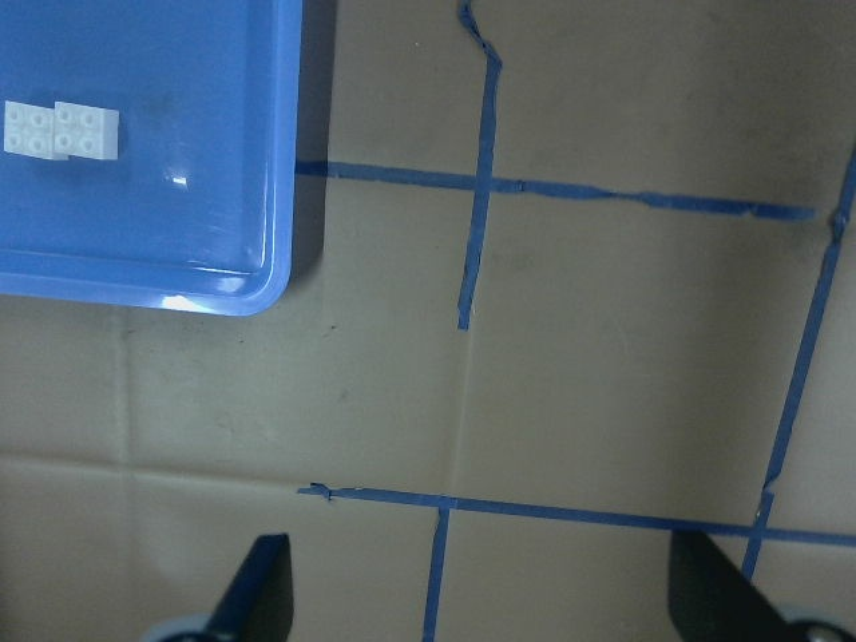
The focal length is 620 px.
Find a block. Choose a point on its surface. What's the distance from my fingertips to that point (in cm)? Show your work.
Where the fingertips would meet: pixel (477, 549), depth ≈ 16.0 cm
Block: pixel (84, 130), depth ≈ 39.3 cm
Forward = object depth − fingertip depth = 39.3 − 16.0 = 23.3 cm
Right of the fingertips ≈ -23.5 cm
Down from the fingertips ≈ -17.9 cm
Distance = √(forward² + right² + down²) = √(23.3² + (-23.5)² + (-17.9)²) = 37.6 cm
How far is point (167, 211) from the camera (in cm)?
42.4
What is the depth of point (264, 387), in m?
0.455
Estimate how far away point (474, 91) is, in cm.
39.7
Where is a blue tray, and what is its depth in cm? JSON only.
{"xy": [177, 226], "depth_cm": 42.6}
